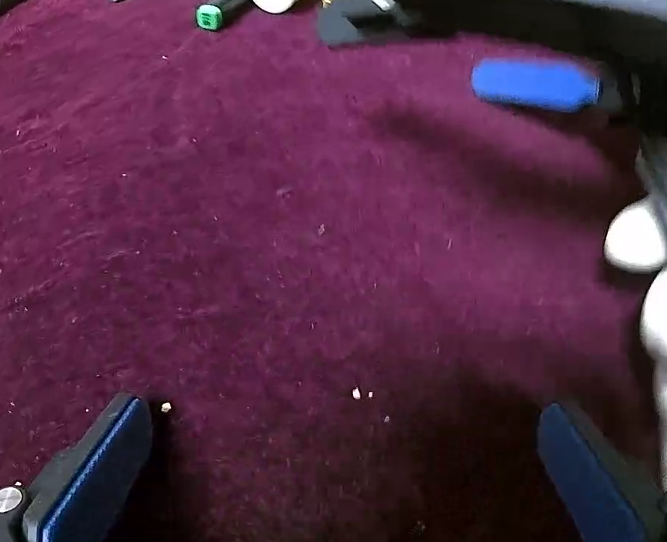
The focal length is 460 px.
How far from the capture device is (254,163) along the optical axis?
0.161 m

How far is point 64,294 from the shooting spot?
12.9cm

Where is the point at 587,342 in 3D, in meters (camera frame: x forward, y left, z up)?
(0.127, -0.079, -0.022)

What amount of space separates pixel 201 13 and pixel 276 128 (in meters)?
0.100

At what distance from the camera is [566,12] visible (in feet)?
0.220

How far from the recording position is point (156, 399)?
11.3 cm

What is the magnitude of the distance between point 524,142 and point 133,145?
159 millimetres

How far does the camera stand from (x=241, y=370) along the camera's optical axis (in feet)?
0.392

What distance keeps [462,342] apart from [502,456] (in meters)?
0.034

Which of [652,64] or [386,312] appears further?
[386,312]

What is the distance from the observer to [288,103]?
7.14 inches

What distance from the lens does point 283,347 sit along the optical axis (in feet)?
0.406

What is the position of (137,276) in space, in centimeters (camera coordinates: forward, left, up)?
(13.4, 6.1, -0.2)

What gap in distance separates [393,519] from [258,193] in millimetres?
110

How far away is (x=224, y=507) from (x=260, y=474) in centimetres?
1.2

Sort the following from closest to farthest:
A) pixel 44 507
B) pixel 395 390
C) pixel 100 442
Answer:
pixel 44 507 → pixel 100 442 → pixel 395 390

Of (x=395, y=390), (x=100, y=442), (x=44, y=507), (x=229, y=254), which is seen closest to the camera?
(x=44, y=507)

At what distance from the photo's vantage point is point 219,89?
186mm

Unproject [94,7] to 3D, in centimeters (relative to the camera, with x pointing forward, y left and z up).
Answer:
(24.3, 16.2, 17.8)

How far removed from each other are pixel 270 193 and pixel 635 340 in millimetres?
134

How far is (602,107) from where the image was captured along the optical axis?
0.154 m

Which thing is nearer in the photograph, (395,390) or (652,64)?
(652,64)

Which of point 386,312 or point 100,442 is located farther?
point 386,312
